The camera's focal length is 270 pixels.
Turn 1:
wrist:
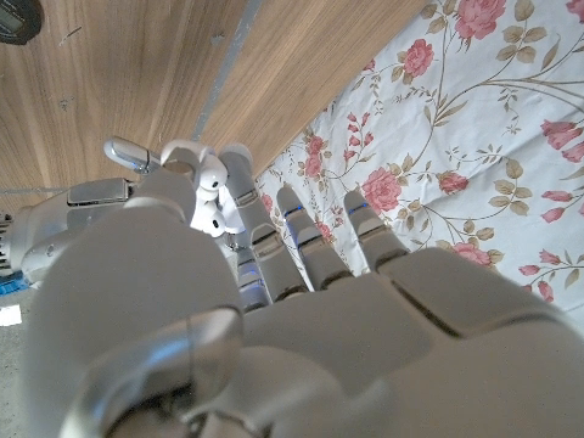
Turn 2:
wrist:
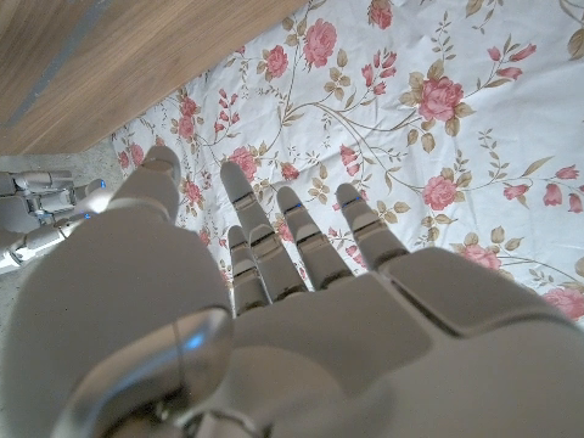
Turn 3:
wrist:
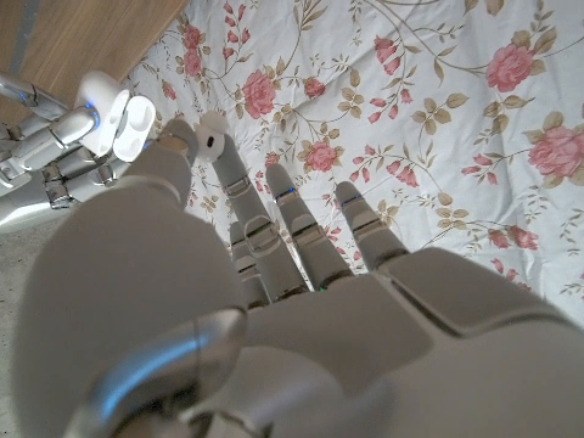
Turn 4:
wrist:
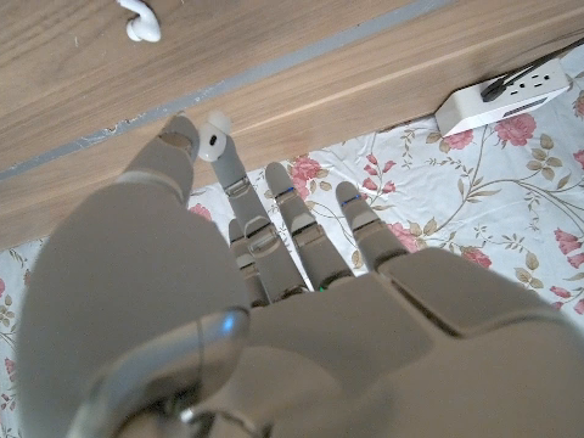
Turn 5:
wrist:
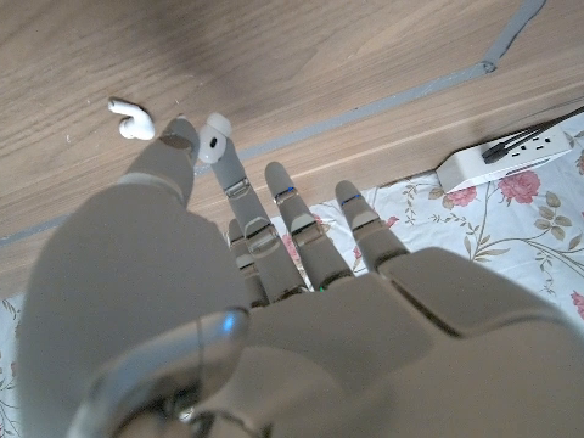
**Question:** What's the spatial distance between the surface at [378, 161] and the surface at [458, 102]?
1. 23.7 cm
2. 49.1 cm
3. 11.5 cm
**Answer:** 3

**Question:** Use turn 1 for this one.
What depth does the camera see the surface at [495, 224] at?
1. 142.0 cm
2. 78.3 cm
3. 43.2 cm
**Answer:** 3

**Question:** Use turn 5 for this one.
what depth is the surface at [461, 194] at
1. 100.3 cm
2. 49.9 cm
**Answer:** 2

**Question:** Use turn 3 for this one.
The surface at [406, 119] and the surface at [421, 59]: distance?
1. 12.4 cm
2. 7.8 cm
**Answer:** 2

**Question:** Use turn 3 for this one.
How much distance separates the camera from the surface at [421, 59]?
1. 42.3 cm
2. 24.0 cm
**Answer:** 1

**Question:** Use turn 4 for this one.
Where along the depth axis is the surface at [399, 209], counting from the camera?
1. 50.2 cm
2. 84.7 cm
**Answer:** 1

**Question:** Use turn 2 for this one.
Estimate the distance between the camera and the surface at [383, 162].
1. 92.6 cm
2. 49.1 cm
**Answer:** 2

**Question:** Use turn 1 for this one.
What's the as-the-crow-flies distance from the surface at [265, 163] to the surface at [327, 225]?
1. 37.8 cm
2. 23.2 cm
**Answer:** 2

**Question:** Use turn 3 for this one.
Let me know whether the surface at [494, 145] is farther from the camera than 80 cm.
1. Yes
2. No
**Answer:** 2

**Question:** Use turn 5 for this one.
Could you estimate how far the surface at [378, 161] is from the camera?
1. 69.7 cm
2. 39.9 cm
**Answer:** 2

